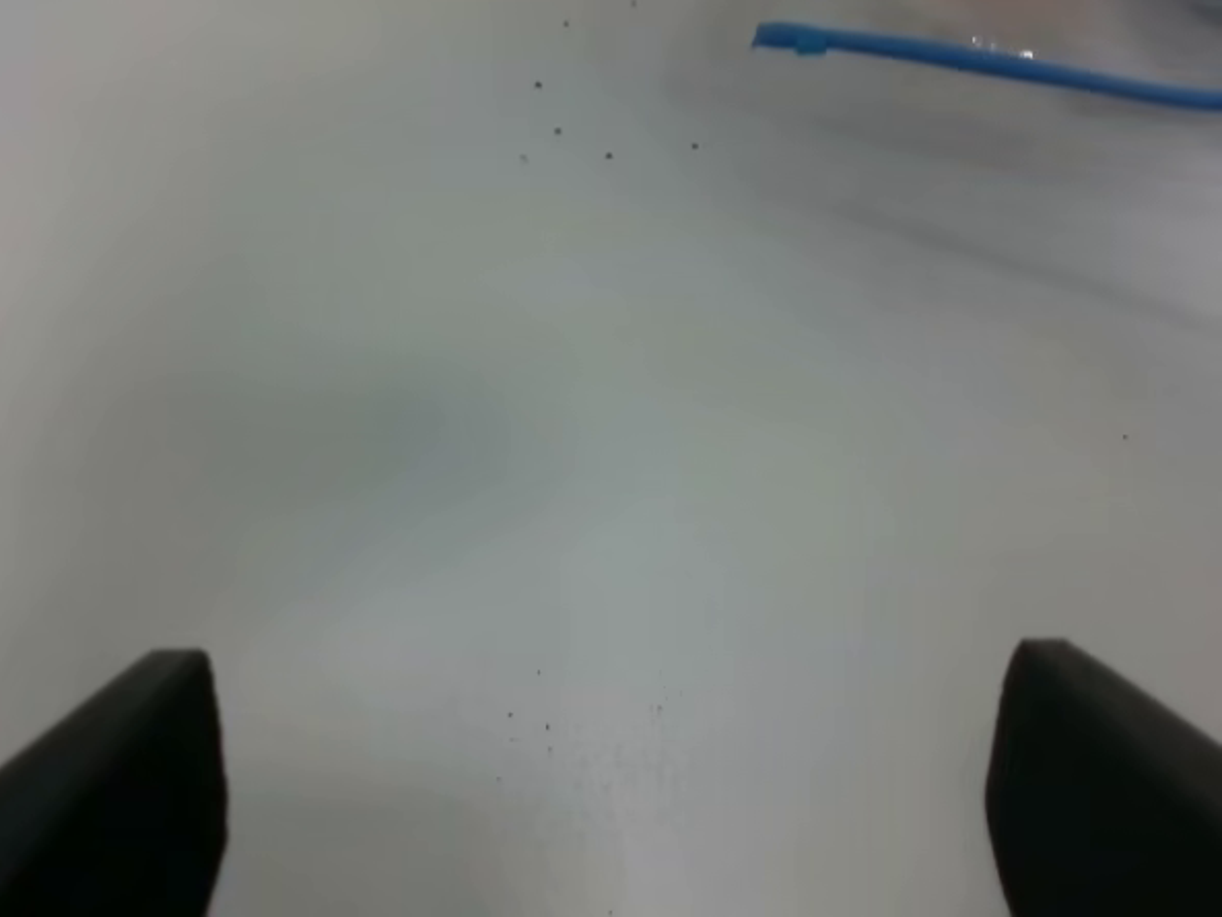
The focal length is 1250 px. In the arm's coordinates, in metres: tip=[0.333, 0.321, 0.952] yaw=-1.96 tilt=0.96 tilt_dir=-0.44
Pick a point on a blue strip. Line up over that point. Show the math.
Blue strip: pixel (806, 40)
Going straight down, the gripper lands: below the image
Offset right in the image ≈ 0.113 m
Offset up in the image ≈ 0.370 m
Image right, in the arm's axes = (cos(yaw), sin(yaw)) = (cos(-1.96), sin(-1.96)) = (-0.379, -0.925)
Image up, in the arm's axes = (-sin(yaw), cos(yaw)) = (0.925, -0.379)
Move = offset right * image right + offset up * image up = 0.113 * (-0.379, -0.925) + 0.370 * (0.925, -0.379) = (0.299, -0.245) m
Target = tip + move = (0.333, 0.321) + (0.299, -0.245) = (0.632, 0.076) m
Distance to move = sqrt(0.299^2 + (-0.245)^2) = 0.387 m
Lined up to begin with (within 0.02 m)? 0.387 >= 0.02, so no
